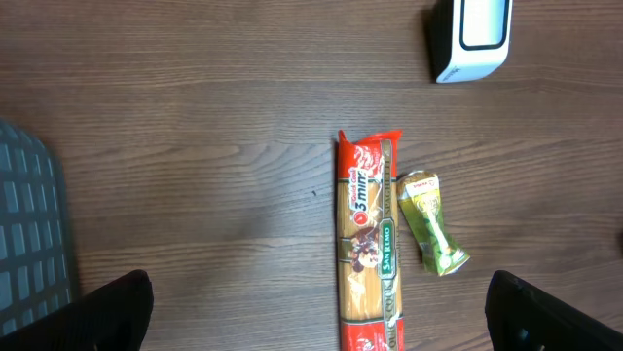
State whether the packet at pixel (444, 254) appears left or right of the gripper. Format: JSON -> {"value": "right"}
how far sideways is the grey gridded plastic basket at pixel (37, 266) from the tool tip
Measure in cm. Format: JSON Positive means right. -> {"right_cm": -25.0}
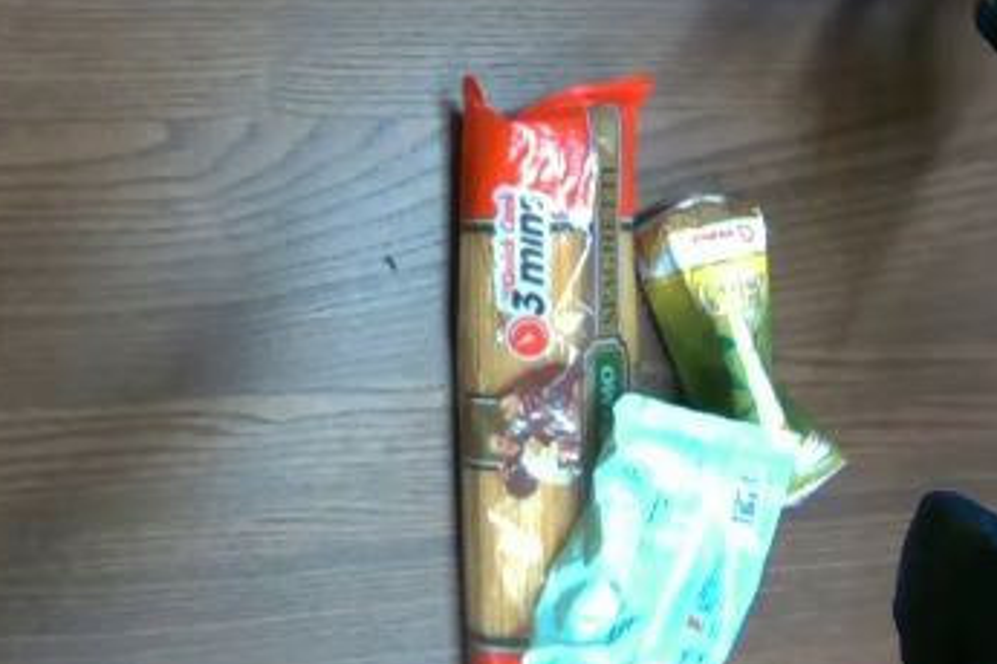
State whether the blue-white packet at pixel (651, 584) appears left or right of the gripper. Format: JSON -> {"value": "right"}
